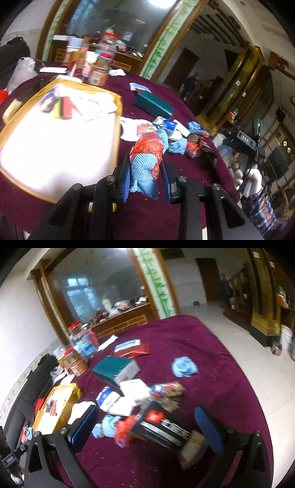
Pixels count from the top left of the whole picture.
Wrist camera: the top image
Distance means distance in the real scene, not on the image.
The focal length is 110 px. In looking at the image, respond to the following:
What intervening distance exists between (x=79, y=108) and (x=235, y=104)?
8.587 feet

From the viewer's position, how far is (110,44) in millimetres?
438

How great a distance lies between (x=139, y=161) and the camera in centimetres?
9.9

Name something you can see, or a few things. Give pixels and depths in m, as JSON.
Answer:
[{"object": "teal box", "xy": [153, 105], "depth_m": 0.401}, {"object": "yellow-rimmed white fabric bin", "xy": [118, 114], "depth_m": 0.287}]

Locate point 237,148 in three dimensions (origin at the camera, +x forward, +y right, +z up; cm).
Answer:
(28.6, 31.2, -7.3)

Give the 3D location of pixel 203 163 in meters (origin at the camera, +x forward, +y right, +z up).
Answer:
(0.348, 0.203, -0.128)

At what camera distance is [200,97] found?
11.147 feet

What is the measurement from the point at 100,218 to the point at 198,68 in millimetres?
5816

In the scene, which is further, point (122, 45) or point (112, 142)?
point (122, 45)

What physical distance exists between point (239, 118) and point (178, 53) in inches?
142.61

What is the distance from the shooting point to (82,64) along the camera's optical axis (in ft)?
1.216

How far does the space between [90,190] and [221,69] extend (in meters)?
5.810

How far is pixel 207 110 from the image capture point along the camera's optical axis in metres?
2.201

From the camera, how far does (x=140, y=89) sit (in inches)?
21.56

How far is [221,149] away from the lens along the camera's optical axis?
2.175 meters

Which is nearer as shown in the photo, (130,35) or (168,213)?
(168,213)

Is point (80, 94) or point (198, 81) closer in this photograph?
point (80, 94)

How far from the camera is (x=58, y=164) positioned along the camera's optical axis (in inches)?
5.66
